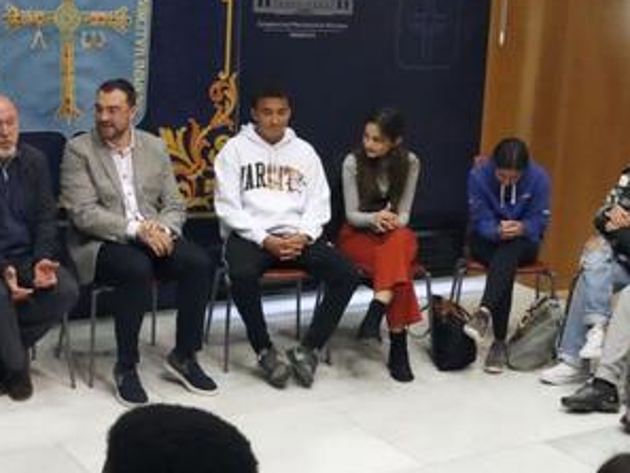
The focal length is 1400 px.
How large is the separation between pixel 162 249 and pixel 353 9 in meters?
1.82

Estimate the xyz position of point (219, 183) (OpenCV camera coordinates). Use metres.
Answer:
(-0.41, -0.23, 5.99)

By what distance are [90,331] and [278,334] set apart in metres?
0.89

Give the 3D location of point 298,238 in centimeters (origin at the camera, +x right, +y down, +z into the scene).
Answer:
(-7, 1, 586)

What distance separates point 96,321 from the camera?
6306 mm

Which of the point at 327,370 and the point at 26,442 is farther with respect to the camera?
the point at 327,370

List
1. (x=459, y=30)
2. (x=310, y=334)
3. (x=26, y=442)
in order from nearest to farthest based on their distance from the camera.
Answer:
(x=26, y=442), (x=310, y=334), (x=459, y=30)

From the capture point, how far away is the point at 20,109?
19.5ft

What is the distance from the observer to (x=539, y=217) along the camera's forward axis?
6237 mm

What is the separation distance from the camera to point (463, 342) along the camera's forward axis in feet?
19.8

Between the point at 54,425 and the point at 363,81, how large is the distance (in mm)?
2563

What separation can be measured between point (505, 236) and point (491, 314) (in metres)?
0.36

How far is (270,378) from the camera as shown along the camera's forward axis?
575cm

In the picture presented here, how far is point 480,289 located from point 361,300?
0.80 metres

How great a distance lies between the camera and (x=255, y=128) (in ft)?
20.0

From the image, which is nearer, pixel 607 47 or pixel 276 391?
pixel 276 391

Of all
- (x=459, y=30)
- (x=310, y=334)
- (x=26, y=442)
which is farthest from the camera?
(x=459, y=30)

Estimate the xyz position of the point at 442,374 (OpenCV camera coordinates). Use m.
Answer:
(0.55, 0.60, 6.02)

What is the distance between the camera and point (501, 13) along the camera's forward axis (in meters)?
7.25

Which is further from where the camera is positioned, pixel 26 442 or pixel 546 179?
pixel 546 179

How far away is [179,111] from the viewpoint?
636 centimetres

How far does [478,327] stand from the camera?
6182mm

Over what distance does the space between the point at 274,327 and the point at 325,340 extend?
2.07ft
